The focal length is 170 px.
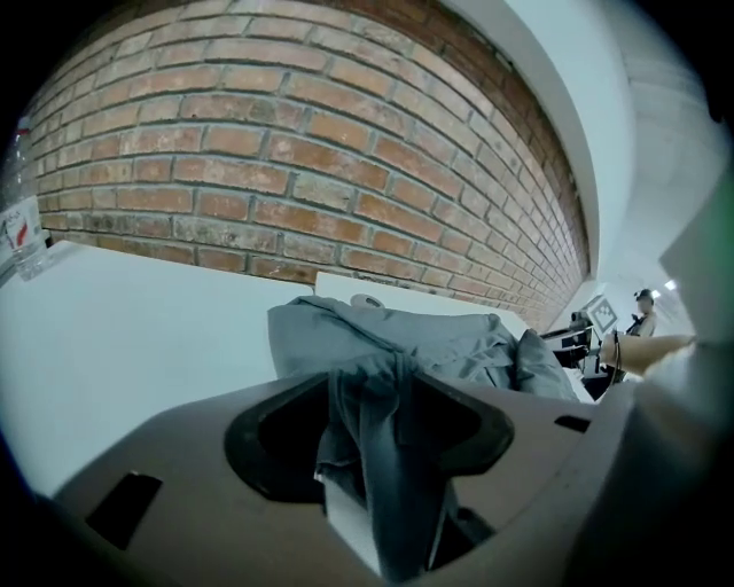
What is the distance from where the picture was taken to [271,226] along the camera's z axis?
0.297 meters

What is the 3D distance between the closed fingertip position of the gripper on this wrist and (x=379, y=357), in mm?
39

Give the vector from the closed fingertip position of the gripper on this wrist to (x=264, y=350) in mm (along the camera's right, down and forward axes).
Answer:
(-126, 12, 58)

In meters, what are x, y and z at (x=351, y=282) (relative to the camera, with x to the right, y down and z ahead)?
(-0.040, -0.018, 0.349)

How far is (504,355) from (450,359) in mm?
95

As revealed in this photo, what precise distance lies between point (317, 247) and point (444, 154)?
13.55 inches

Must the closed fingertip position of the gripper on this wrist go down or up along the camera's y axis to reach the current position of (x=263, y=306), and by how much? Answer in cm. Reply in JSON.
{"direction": "up", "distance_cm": 3.2}

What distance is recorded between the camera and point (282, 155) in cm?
23.4

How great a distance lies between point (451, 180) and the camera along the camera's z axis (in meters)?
0.341

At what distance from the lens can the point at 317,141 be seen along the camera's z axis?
0.778 ft

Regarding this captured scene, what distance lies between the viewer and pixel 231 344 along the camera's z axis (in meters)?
0.157

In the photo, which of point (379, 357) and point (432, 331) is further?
point (432, 331)

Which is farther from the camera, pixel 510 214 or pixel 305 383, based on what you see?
pixel 510 214

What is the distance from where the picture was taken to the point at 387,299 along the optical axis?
34.1cm

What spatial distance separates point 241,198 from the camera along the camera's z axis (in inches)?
9.85

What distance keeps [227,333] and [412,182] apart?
0.409 m

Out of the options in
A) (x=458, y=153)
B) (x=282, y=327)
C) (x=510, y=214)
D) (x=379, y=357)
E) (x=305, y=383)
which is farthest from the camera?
(x=510, y=214)

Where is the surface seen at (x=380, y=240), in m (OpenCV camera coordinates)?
(0.020, -0.117, 0.383)

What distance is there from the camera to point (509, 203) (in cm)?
41.8

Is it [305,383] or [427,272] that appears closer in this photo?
[305,383]

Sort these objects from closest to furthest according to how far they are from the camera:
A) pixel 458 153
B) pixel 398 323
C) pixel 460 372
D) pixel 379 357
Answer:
pixel 379 357, pixel 460 372, pixel 398 323, pixel 458 153

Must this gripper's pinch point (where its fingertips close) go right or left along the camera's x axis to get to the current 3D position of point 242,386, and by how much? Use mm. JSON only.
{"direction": "left", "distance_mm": 128}

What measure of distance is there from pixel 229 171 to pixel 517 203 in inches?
29.77

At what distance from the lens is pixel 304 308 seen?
21.2cm

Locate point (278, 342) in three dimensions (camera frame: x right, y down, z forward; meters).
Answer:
(-0.105, 0.057, 0.176)

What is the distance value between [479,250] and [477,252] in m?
0.011

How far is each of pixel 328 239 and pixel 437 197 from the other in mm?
265
